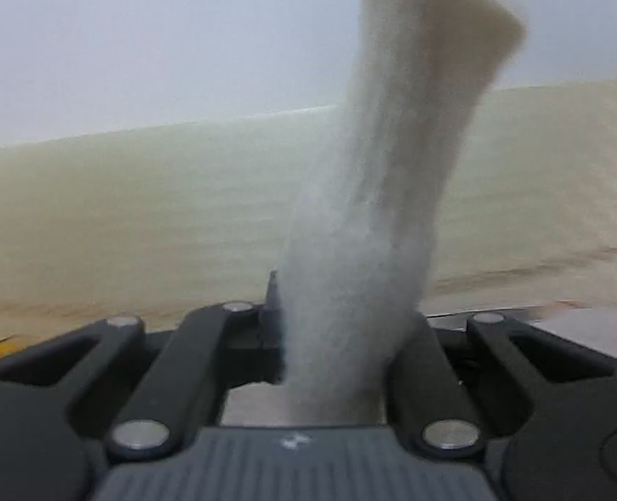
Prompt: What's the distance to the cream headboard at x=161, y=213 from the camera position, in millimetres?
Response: ~994 millimetres.

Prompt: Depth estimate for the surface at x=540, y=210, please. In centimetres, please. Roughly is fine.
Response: ~98 centimetres.

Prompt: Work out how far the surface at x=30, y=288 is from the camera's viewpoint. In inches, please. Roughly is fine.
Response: ~39 inches.

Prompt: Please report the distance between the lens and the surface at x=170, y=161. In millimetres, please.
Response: ~985 millimetres.

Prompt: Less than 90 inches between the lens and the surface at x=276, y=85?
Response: Yes.

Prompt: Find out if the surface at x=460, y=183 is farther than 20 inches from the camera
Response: Yes.

